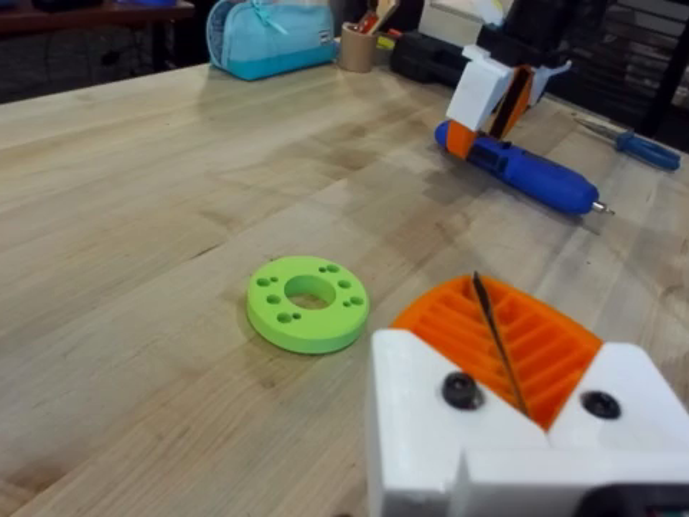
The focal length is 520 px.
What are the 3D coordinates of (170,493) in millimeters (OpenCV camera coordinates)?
(-90, 121, 268)

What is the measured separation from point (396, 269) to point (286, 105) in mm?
319

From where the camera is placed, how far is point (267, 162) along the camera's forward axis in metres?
0.54

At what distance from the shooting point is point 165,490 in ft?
0.88

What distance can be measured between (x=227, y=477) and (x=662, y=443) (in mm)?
233

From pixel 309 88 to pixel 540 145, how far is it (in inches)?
12.95

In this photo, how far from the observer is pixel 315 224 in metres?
0.47

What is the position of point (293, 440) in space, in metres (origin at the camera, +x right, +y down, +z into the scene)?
(-0.030, 0.106, 0.304)

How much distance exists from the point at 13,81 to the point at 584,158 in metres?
2.09

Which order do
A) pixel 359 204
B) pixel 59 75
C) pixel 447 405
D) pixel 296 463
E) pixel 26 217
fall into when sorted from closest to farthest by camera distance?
pixel 447 405 < pixel 296 463 < pixel 26 217 < pixel 359 204 < pixel 59 75

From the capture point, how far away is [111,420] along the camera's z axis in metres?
0.29

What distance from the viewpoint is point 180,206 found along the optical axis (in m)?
0.46

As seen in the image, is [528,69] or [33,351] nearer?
[33,351]

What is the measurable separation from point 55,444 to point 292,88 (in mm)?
552

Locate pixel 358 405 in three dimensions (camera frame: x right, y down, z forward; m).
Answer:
(0.009, 0.094, 0.332)

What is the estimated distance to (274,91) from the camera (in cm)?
69.3

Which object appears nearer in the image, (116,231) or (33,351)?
(33,351)

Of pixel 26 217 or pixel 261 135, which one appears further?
pixel 261 135

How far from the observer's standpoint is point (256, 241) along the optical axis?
440 millimetres

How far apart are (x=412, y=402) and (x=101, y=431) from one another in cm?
24.2

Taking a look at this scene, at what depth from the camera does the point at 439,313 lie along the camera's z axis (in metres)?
0.14

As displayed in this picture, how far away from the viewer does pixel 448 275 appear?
17.92 inches

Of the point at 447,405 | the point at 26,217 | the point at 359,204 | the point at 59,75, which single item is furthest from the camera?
the point at 59,75
